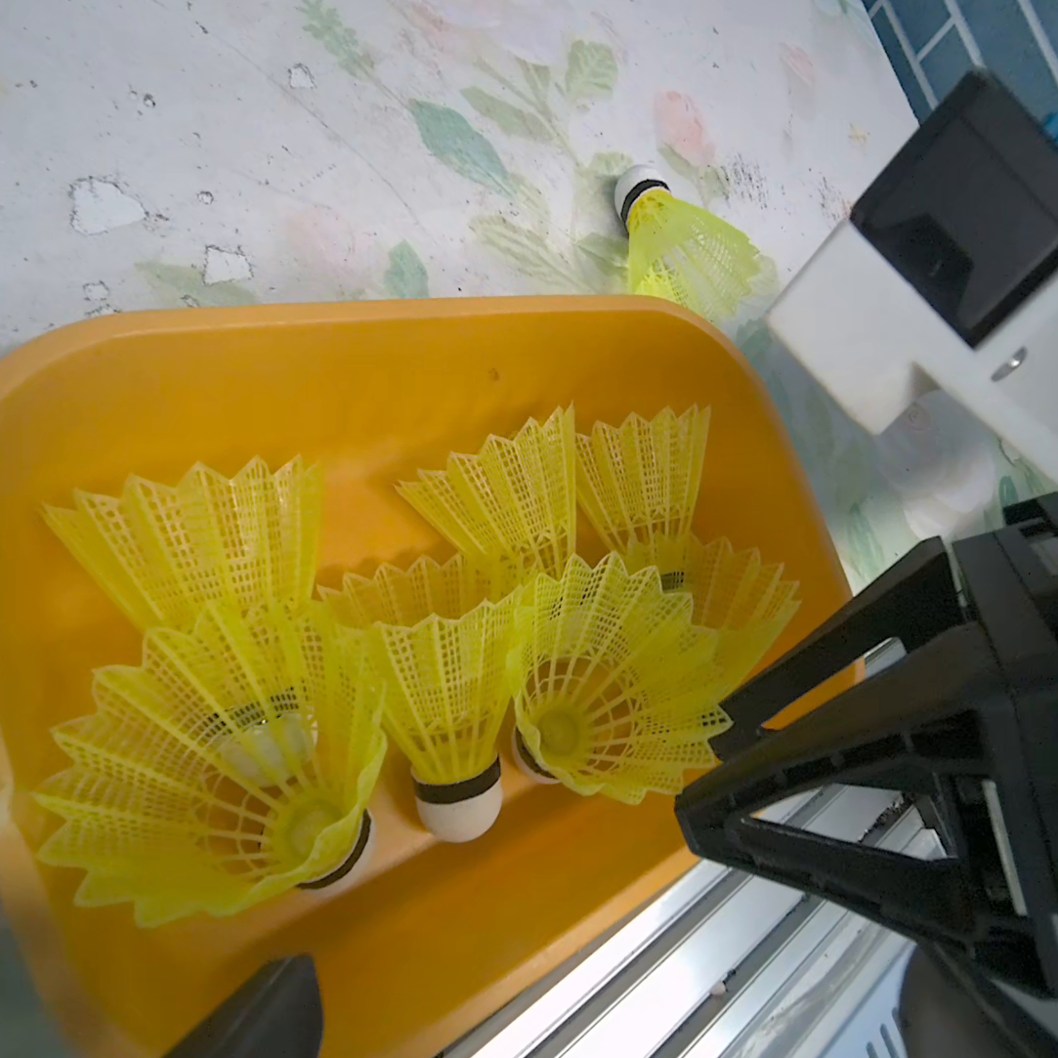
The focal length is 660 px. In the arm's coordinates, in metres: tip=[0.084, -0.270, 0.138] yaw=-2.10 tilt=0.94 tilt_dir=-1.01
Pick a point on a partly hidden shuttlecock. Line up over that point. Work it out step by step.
Partly hidden shuttlecock: pixel (229, 747)
Where the gripper would land: (378, 895)
Error right in the image: about -0.047 m
Error up in the image: about 0.035 m
Image right, in the arm's axes = (cos(yaw), sin(yaw)) = (cos(-2.10), sin(-2.10)) = (-0.505, -0.863)
Image up, in the arm's axes = (-sin(yaw), cos(yaw)) = (0.863, -0.505)
Move = error right * image right + error up * image up = -0.047 * (-0.505, -0.863) + 0.035 * (0.863, -0.505) = (0.054, 0.023) m
Target = tip + move = (0.084, -0.270) + (0.054, 0.023) = (0.138, -0.247) m
Distance to move = sqrt(0.054^2 + 0.023^2) = 0.059 m
Already lined up (within 0.02 m)? 0.059 >= 0.02, so no
